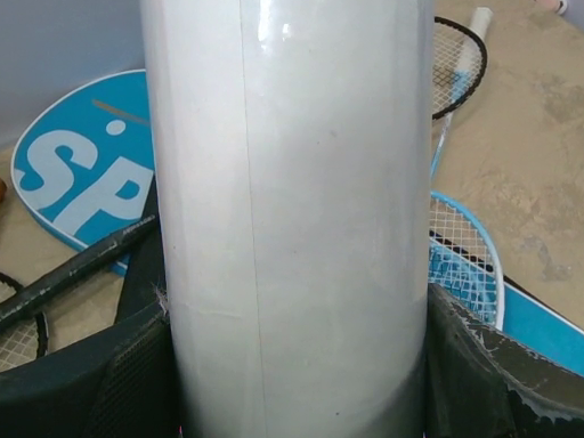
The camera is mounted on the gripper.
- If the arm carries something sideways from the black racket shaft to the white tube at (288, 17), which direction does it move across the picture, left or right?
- Right.
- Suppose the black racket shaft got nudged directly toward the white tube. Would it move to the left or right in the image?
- Right.
